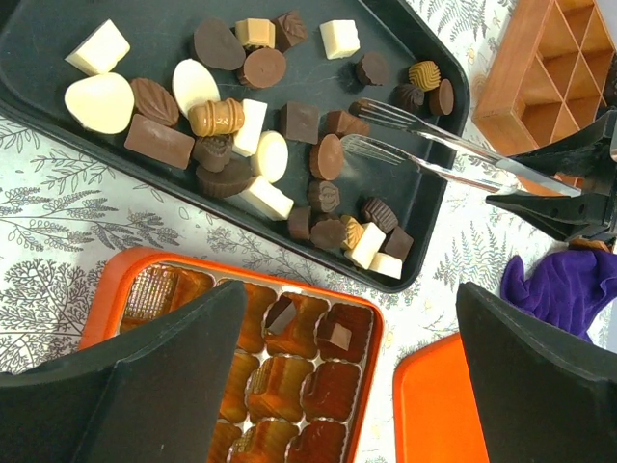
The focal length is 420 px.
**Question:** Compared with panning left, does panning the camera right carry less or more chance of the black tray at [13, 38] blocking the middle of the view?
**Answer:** less

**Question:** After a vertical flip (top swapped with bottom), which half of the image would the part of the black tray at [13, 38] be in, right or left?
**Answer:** left

